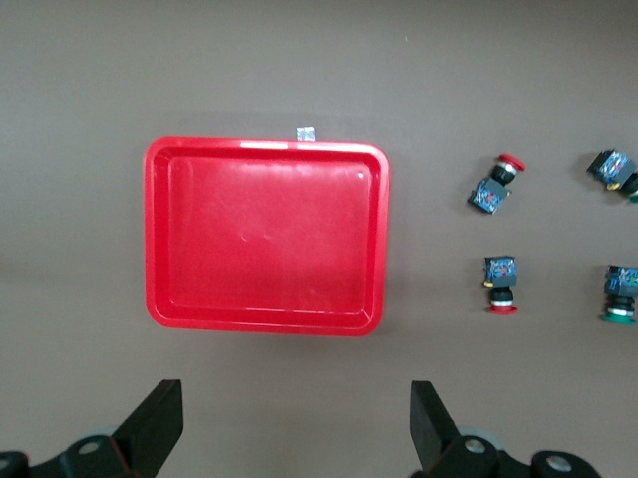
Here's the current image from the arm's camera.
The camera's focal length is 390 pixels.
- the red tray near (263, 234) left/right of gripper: Left
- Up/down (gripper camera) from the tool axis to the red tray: Up
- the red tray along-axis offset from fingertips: 16 in
